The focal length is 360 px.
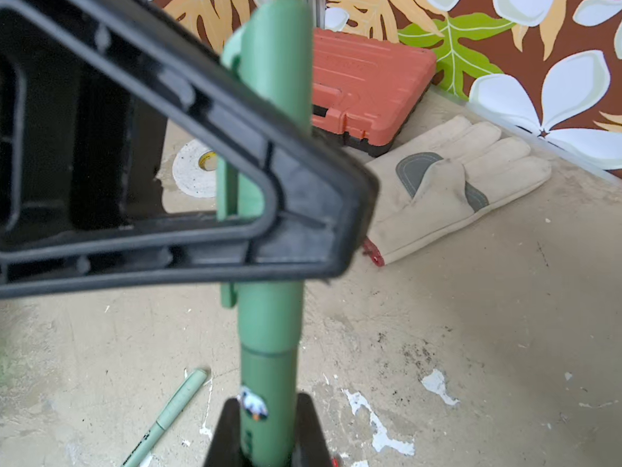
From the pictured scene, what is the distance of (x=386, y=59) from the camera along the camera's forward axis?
54.4cm

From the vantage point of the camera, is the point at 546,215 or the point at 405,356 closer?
the point at 405,356

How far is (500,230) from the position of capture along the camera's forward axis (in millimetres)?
443

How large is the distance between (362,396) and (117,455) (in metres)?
0.233

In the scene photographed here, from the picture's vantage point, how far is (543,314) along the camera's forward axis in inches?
15.27

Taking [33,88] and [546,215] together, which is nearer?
[33,88]

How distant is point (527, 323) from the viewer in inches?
15.05

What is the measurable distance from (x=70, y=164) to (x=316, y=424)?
7.6 cm

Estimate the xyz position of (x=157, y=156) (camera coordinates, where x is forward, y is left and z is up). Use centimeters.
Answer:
(9.3, 4.3, 2.0)

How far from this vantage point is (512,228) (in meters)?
0.444

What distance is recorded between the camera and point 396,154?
499mm

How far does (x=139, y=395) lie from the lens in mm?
344

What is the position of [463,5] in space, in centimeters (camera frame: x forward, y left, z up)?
(53.0, -20.8, 30.1)

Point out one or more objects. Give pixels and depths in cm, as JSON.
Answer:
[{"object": "work glove", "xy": [459, 176], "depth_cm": 46.3}, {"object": "dark green pen", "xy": [269, 396], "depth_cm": 6.9}]

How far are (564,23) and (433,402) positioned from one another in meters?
0.429

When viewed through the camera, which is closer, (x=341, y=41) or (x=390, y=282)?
(x=390, y=282)

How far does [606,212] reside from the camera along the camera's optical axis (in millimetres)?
454
